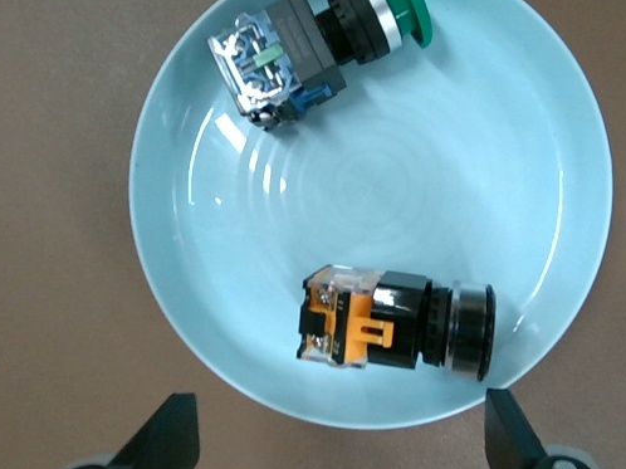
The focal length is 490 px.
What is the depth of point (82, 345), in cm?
20.1
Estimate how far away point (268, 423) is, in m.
0.198
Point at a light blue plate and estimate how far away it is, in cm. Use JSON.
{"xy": [459, 161], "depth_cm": 19.9}
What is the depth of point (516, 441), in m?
0.118
